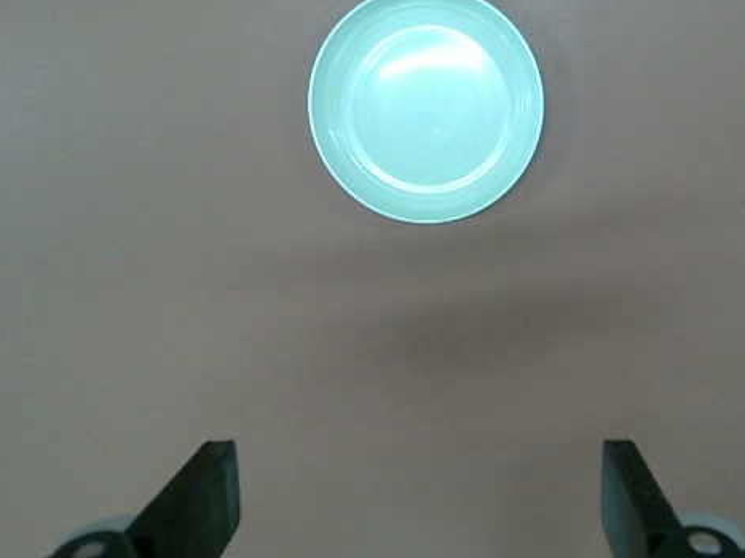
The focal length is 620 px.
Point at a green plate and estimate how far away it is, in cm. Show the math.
Location: (426, 101)
Edge pixels: (308, 103), (543, 103)
Apparent span = 543 − 308 = 235 px
Real span ≈ 19.8 cm
Distance = focal length × real span ÷ apparent span = 620 × 19.8 ÷ 235 = 52.2 cm
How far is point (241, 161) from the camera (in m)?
0.558
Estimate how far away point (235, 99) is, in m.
0.548
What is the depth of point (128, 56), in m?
0.544
